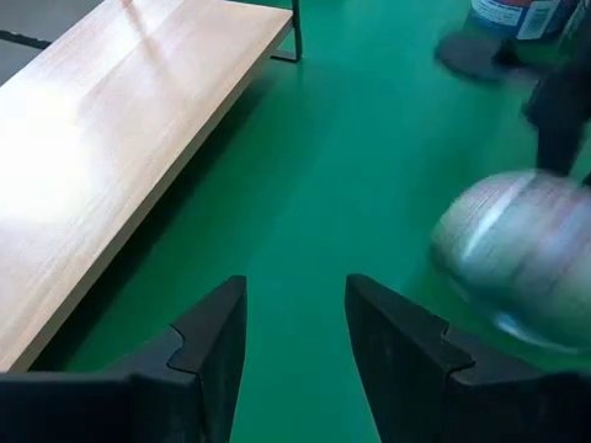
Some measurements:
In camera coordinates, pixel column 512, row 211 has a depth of 0.175 m.
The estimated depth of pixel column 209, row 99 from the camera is 0.282 m.
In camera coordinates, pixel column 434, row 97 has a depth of 0.323 m.
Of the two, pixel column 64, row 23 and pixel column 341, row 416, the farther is pixel column 64, row 23.
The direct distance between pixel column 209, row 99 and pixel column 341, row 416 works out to 0.220 m.
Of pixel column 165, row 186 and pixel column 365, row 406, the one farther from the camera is pixel column 165, row 186.
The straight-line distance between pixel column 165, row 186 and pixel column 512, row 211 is 0.192 m.
